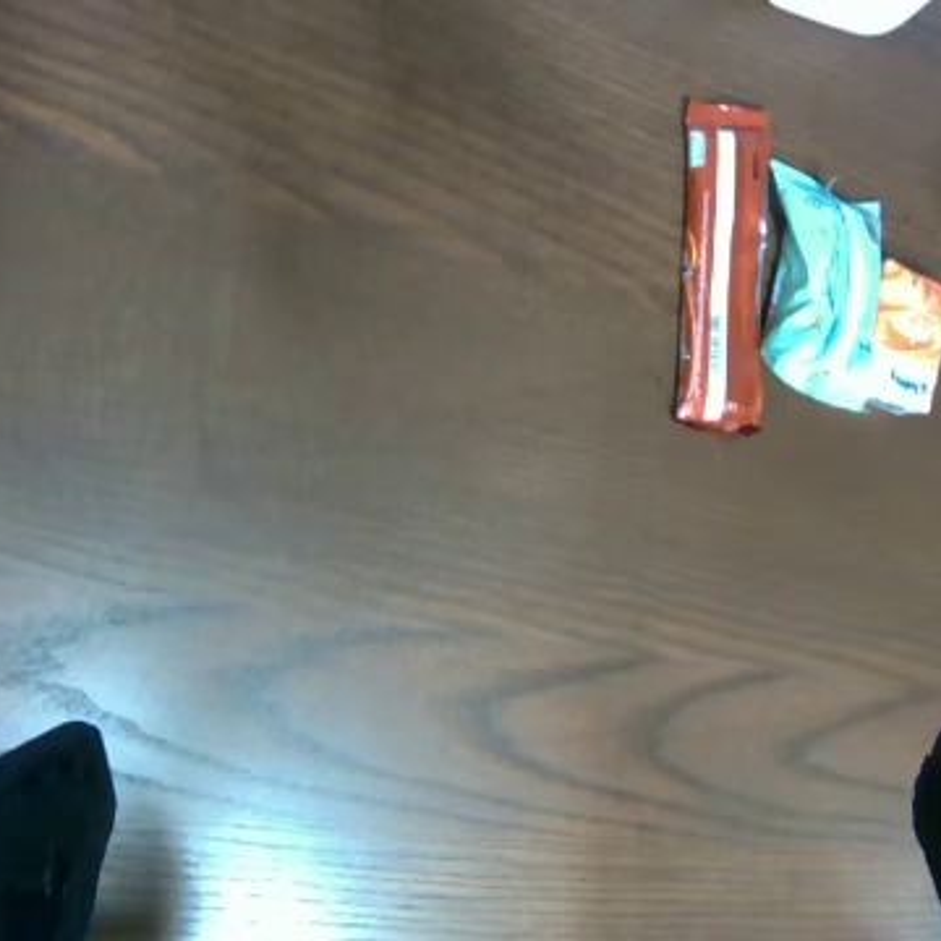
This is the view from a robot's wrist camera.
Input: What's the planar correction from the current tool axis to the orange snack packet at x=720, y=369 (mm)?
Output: right: 111 mm, down: 76 mm
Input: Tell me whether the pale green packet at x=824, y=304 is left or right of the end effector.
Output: right
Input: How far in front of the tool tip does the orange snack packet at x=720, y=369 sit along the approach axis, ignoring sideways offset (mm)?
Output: around 354 mm
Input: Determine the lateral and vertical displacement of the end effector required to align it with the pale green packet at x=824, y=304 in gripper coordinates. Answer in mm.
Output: right: 167 mm, down: 45 mm
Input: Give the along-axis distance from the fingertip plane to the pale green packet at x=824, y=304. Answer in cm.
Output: around 37.1 cm
